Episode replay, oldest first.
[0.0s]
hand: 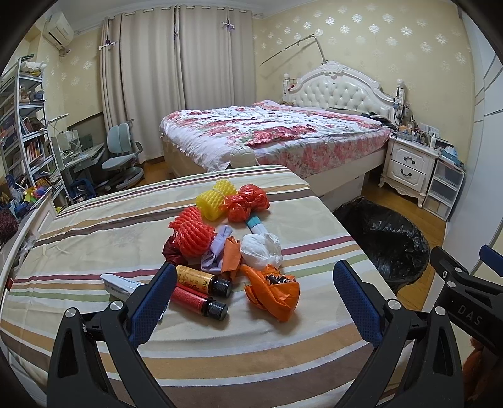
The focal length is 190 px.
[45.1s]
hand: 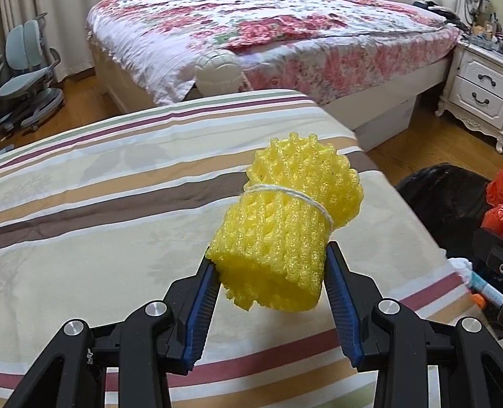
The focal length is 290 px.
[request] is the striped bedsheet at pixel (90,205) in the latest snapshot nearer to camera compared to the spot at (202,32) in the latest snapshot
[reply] yes
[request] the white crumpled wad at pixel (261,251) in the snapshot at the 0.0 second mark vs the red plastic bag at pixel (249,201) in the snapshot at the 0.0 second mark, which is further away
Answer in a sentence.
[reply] The red plastic bag sits farther back.
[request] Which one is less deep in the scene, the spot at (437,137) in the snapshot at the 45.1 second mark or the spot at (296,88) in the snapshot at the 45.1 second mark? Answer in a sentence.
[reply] It looks like the spot at (296,88) in the snapshot at the 45.1 second mark is nearer.
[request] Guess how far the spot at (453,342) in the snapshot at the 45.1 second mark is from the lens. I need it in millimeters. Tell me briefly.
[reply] Close to 61 millimetres.
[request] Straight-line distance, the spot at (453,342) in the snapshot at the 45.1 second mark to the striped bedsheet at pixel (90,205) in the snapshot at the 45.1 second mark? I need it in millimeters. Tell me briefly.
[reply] Somewhere around 268 millimetres.
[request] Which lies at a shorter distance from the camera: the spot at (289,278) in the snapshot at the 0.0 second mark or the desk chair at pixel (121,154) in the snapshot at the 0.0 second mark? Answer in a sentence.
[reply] The nearer one is the spot at (289,278) in the snapshot at the 0.0 second mark.
